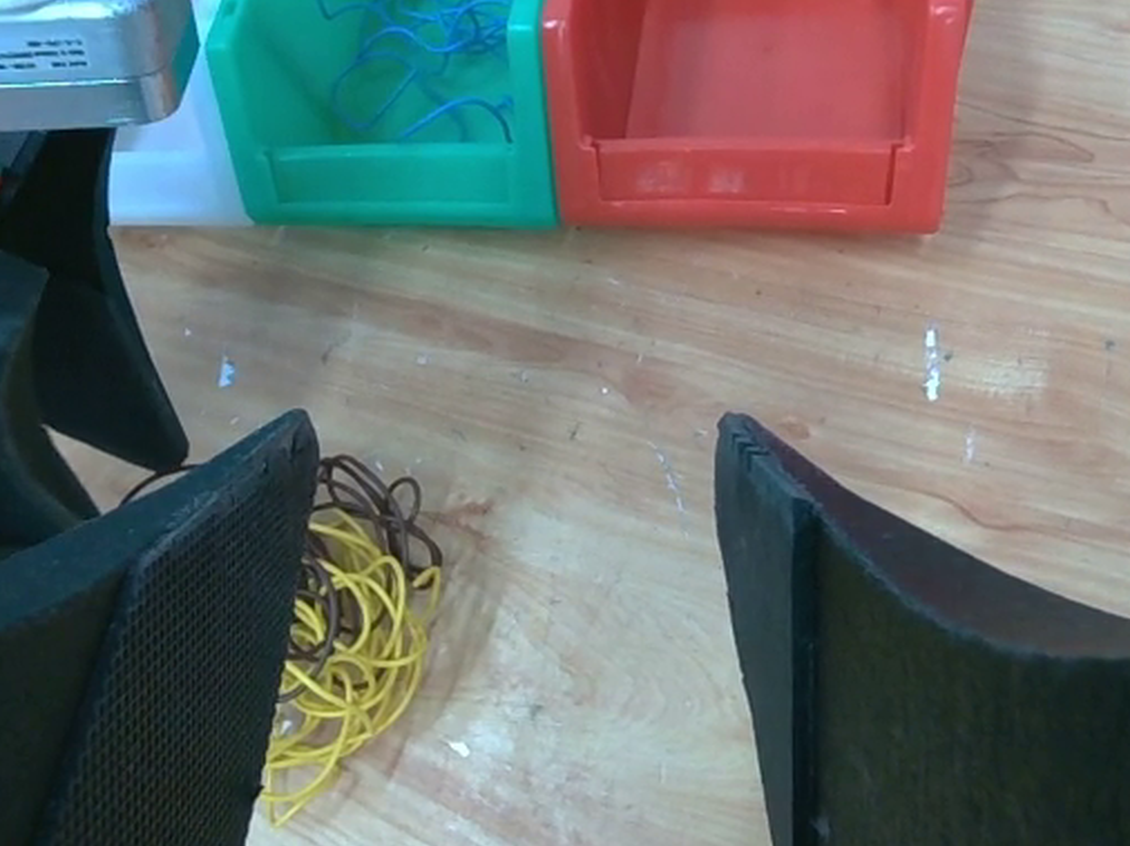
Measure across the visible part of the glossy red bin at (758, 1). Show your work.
Actual size ≈ 12.1 cm
Opposite edges: (546, 7), (970, 7)
Size in the image = 970 − 546 = 424 px
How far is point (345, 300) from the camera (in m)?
0.367
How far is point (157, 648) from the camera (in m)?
0.088
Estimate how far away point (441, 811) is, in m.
0.282
